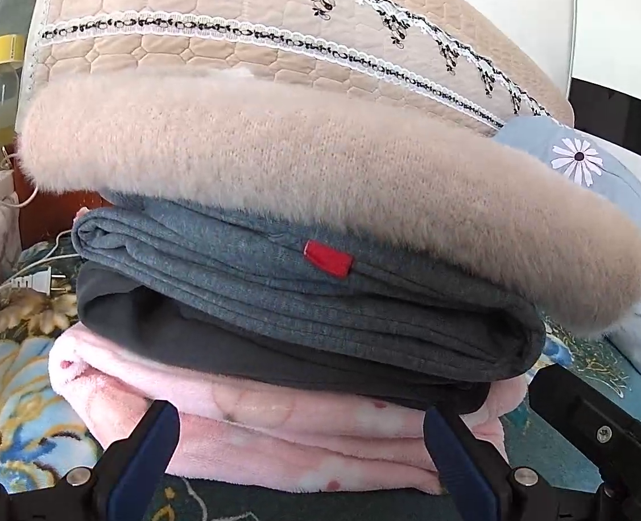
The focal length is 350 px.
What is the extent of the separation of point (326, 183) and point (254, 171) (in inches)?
0.99

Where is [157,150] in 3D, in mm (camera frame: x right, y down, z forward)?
(-60, -43, 117)

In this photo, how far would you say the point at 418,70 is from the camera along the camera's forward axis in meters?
0.586

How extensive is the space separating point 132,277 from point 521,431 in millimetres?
312

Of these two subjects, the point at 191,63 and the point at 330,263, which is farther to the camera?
the point at 191,63

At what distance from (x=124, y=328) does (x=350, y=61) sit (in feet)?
1.715

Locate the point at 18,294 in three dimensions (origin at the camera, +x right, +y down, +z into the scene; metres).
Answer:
(-0.286, 0.020, 0.240)

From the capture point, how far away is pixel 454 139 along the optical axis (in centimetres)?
11.3

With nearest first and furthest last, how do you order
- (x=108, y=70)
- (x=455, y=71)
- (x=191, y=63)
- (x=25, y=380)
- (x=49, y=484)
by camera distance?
(x=49, y=484)
(x=25, y=380)
(x=108, y=70)
(x=191, y=63)
(x=455, y=71)

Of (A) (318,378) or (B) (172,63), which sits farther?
(B) (172,63)

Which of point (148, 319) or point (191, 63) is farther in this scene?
point (191, 63)

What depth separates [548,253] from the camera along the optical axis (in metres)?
0.111

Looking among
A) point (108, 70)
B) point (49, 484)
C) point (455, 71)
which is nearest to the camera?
point (49, 484)

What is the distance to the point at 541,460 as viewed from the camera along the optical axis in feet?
0.679

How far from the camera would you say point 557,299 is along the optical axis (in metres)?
0.119

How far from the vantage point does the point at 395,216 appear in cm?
11.8

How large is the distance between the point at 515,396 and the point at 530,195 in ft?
0.459

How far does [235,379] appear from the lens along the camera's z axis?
16.2 cm

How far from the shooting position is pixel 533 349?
13.4 cm

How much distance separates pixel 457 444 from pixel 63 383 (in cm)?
19.8

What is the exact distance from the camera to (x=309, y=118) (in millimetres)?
114

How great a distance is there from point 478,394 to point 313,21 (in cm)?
53.5

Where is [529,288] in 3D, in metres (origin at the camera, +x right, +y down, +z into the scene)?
(0.084, 0.008, 0.122)
